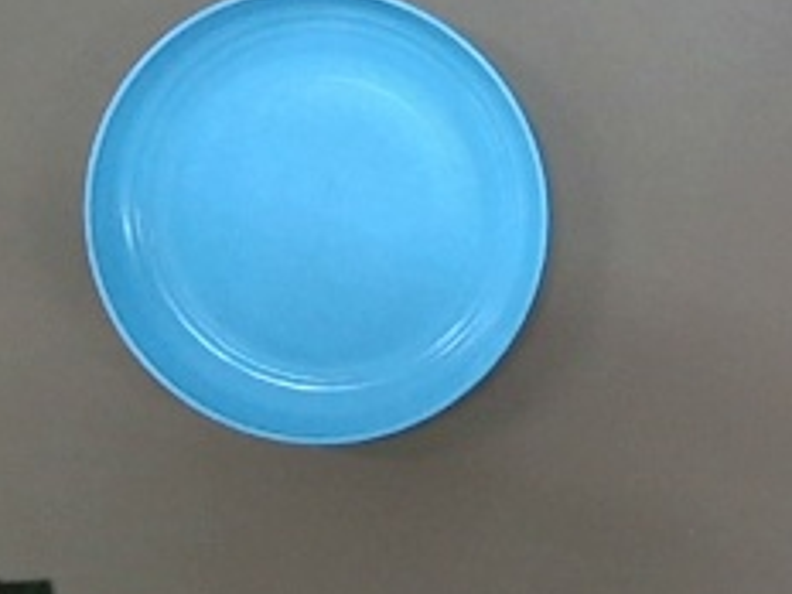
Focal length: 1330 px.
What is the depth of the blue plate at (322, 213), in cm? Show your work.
Actual size ~ 19.9 cm
Edges: (87, 215), (547, 215)
Size in pixels = 547 - 87 = 460 px
Depth = focal length * actual size / size in pixels = 1330 * 19.9 / 460 = 57.5 cm
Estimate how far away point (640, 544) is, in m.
0.595
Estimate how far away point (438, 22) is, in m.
0.556
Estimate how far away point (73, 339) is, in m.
0.594
